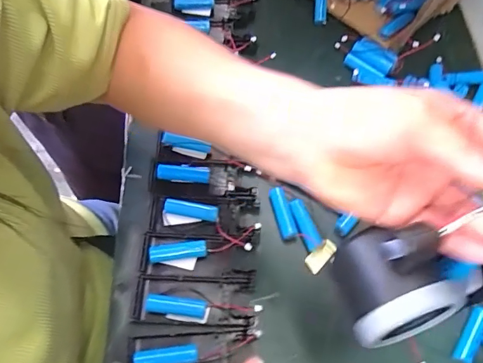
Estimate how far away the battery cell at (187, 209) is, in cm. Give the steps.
Edge pixels: (163, 204), (218, 215)
True size ≈ 5.2 cm
Size in pixels = sqrt((218 - 163)^2 + (215 - 204)^2) = 56 px
Focal length ≈ 420 px
Distance = focal length * true size / size in pixels = 420 * 5.2 / 56 = 39.0 cm
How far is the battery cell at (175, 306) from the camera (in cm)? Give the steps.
Edge pixels: (144, 302), (206, 310)
True size ≈ 5.2 cm
Size in pixels = sqrt((206 - 144)^2 + (310 - 302)^2) = 63 px
Distance = focal length * true size / size in pixels = 420 * 5.2 / 63 = 34.7 cm
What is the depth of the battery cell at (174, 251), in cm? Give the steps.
Edge pixels: (148, 255), (206, 247)
True size ≈ 5.2 cm
Size in pixels = sqrt((206 - 148)^2 + (255 - 247)^2) = 59 px
Distance = focal length * true size / size in pixels = 420 * 5.2 / 59 = 37.0 cm
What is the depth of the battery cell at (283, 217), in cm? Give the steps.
Edge pixels: (274, 187), (290, 240)
True size ≈ 5.4 cm
Size in pixels = sqrt((290 - 274)^2 + (240 - 187)^2) = 55 px
Distance = focal length * true size / size in pixels = 420 * 5.4 / 55 = 41.2 cm
